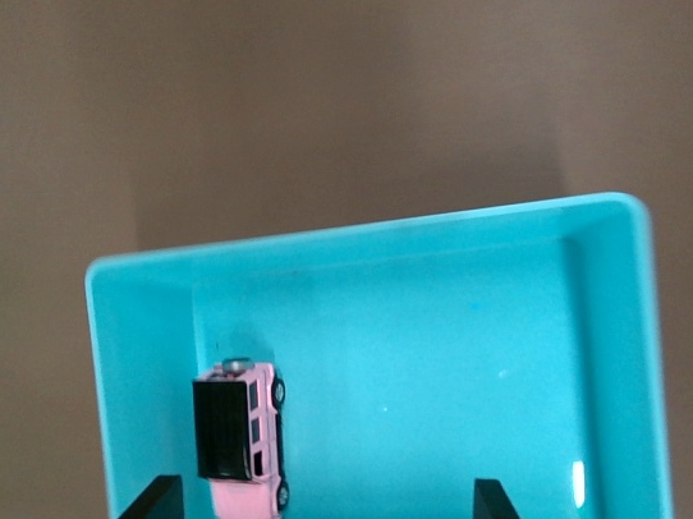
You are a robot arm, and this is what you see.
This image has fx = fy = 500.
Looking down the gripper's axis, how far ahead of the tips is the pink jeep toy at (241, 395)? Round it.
17cm.

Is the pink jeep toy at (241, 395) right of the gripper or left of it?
Left.

